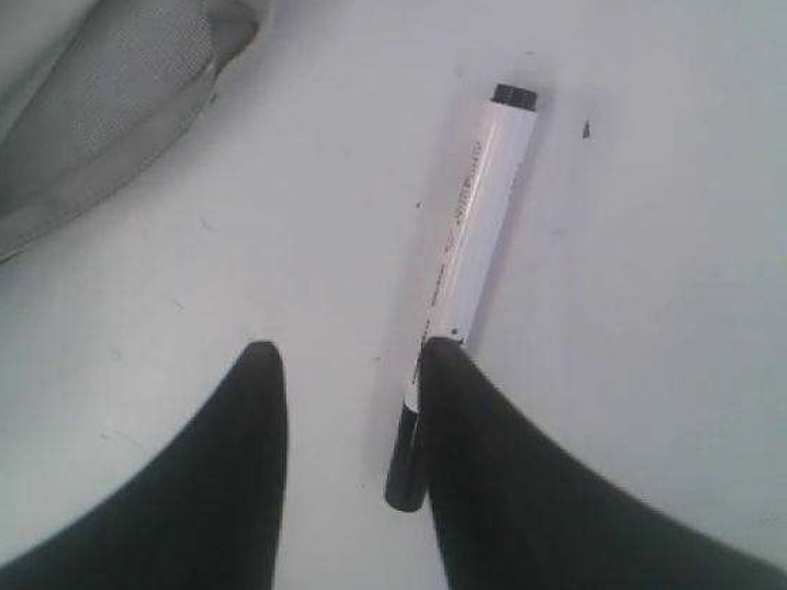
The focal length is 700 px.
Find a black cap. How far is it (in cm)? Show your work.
Location: (508, 95)
Endpoints: (495, 92), (535, 101)
Size in pixels = sqrt((535 - 495)^2 + (101 - 92)^2) = 41 px
True size ≈ 1.2 cm
Depth = focal length * true size / size in pixels = 700 * 1.2 / 41 = 20.5 cm
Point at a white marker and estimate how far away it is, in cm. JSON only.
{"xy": [501, 142], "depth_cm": 21.5}
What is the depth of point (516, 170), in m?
0.216
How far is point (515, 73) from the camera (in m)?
0.213
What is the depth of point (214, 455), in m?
0.083
